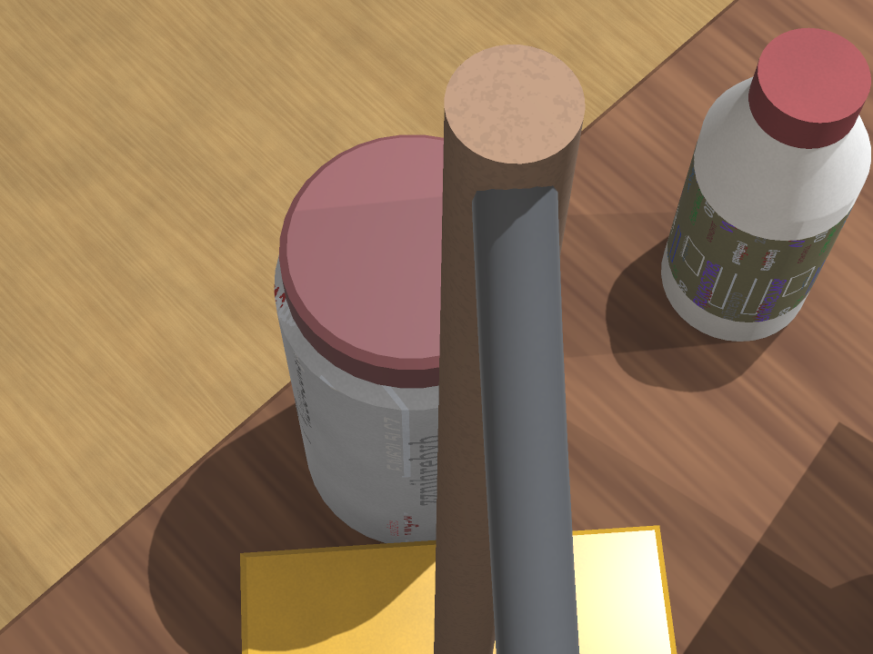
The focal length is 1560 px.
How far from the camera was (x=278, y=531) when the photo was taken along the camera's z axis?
19.00 inches

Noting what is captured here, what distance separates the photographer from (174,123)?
4.578ft

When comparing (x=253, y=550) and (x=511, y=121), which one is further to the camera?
(x=253, y=550)

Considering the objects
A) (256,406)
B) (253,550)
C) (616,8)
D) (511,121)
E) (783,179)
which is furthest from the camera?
(616,8)

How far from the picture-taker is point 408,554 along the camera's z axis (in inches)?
18.28

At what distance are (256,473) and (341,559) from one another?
1.78 inches

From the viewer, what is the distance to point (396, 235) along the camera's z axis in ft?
1.213

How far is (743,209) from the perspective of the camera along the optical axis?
17.26 inches

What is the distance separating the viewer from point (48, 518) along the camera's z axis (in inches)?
48.84

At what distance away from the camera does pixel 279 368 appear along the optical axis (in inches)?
51.02

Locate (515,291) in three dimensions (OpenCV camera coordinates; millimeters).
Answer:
(9, -4, 183)

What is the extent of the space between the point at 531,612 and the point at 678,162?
37.0 cm

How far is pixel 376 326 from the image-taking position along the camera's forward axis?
0.360m

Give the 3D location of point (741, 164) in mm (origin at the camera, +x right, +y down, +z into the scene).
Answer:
(84, -45, 432)

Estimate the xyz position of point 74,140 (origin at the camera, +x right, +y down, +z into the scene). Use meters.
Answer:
(-0.322, -0.166, 1.387)

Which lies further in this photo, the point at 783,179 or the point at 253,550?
the point at 253,550

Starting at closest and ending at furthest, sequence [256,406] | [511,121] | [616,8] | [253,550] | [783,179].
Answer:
[511,121], [783,179], [253,550], [256,406], [616,8]

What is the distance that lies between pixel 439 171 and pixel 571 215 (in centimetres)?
15.9

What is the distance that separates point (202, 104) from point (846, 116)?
41.54 inches

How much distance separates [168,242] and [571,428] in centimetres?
89.7

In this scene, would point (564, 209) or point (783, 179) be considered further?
point (783, 179)

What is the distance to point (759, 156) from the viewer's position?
42.7 centimetres

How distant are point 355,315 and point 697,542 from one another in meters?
0.171
